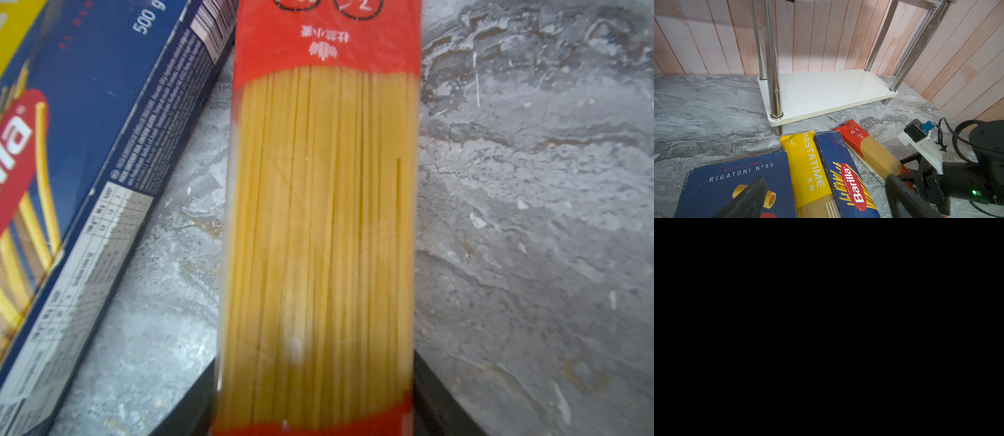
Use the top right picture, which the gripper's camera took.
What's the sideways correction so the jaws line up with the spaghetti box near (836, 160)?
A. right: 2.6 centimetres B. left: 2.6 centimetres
A
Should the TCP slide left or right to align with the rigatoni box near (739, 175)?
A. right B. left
B
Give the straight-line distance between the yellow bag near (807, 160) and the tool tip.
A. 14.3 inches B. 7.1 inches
B
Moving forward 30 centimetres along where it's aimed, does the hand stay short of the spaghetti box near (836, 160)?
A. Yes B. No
B
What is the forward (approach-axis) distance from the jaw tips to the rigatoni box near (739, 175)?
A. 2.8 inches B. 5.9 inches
A
